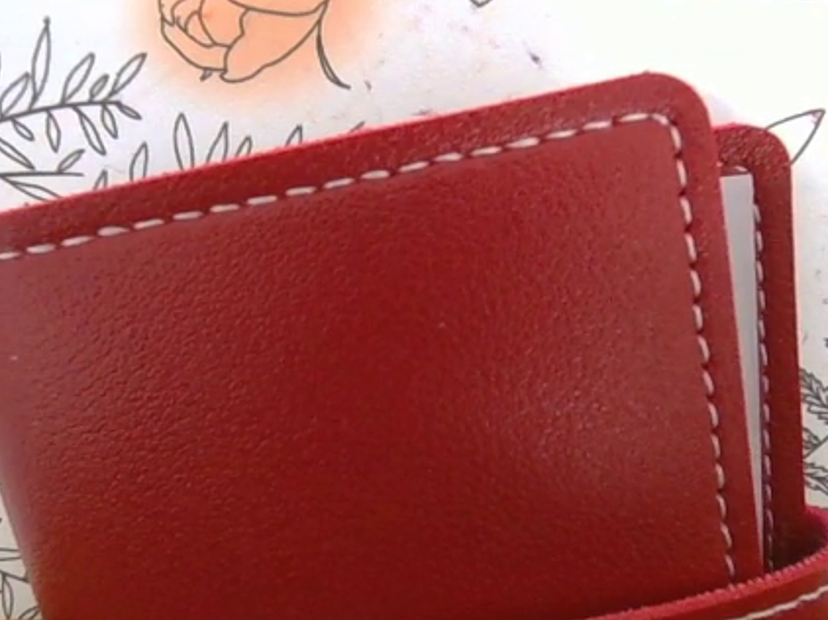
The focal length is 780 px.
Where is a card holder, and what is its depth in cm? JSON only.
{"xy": [367, 464], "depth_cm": 6.5}
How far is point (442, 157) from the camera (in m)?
0.061
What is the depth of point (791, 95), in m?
0.079
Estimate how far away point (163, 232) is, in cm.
6.2
